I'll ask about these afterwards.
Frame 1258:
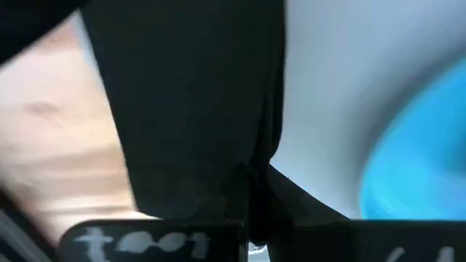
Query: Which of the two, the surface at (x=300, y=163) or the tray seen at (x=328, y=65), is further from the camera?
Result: Comparing the surface at (x=300, y=163) with the tray seen at (x=328, y=65), the object at greater depth is the surface at (x=300, y=163).
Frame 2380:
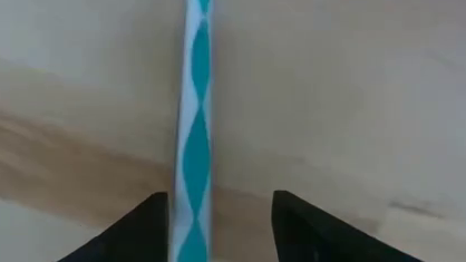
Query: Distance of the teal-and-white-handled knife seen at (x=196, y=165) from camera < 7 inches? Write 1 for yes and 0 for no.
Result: 1
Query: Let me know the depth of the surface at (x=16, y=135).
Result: The picture puts the surface at (x=16, y=135) at a depth of 4.7 inches.
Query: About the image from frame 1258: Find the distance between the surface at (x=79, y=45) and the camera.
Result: Relative to the camera, the surface at (x=79, y=45) sits at a depth of 7.3 inches.
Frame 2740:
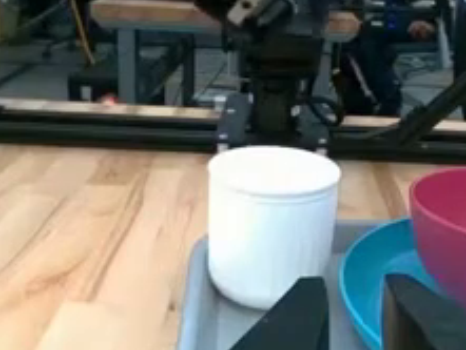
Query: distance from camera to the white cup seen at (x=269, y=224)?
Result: The white cup seen at (x=269, y=224) sits 16.7 inches from the camera.
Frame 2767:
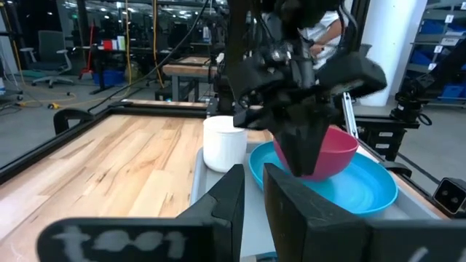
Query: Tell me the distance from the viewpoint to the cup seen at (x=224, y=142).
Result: The distance between the lens and the cup seen at (x=224, y=142) is 16.6 inches.
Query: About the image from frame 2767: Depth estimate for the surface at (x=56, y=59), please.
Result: The camera sees the surface at (x=56, y=59) at a depth of 163.2 inches.
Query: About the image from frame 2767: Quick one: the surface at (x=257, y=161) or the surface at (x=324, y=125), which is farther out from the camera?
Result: Between the surface at (x=257, y=161) and the surface at (x=324, y=125), the one that lies farther from the camera is the surface at (x=257, y=161).
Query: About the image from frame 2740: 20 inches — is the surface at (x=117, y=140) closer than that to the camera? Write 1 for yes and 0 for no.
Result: 0
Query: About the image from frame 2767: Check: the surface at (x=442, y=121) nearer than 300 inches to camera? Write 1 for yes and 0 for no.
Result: 1
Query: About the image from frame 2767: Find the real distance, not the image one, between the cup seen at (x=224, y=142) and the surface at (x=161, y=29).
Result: The real-world distance between the cup seen at (x=224, y=142) and the surface at (x=161, y=29) is approximately 162.9 inches.
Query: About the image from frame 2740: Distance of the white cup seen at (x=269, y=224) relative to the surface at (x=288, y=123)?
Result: The distance from the surface at (x=288, y=123) to the white cup seen at (x=269, y=224) is 13.8 inches.
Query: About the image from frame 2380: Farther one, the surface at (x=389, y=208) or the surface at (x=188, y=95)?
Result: Ranking the surface at (x=389, y=208) and the surface at (x=188, y=95) by depth, the farther comes out as the surface at (x=389, y=208).
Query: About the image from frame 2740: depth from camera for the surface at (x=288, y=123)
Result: The distance between the lens and the surface at (x=288, y=123) is 30.0 inches.
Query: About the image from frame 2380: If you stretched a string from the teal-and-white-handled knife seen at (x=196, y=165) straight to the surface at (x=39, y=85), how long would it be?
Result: A straight line from the teal-and-white-handled knife seen at (x=196, y=165) to the surface at (x=39, y=85) would be 2.4 inches long.
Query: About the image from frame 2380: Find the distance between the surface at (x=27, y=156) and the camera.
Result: Along the camera's viewing axis, the surface at (x=27, y=156) is 4.8 inches out.
